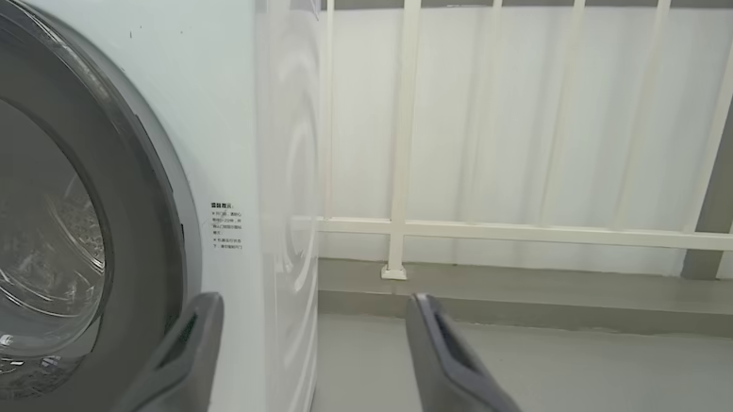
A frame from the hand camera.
Can you measure the surface at <379, 287> to the surface at <31, 93>? I need it in millimeters. Just the number.
Answer:
979
Please tell me the depth of the surface at <472, 54> as seen from the camera. I need it in millimeters. Just the number.
Answer:
1212
What depth does the camera see the surface at <31, 93> at? I need it in millimeters. Just the number.
Answer:
358
Can you tell how far the surface at <173, 18> is from the camera? I need it in millimeters. Just the number.
Answer:
371
